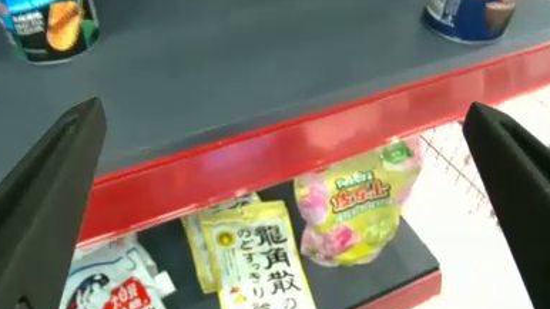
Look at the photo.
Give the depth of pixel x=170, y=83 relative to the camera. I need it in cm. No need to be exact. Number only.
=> 33
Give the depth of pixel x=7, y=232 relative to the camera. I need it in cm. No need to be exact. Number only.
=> 8
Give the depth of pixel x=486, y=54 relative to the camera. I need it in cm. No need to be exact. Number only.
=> 36
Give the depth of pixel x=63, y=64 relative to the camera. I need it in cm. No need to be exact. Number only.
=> 34
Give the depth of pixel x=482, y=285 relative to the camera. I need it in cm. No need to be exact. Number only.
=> 122
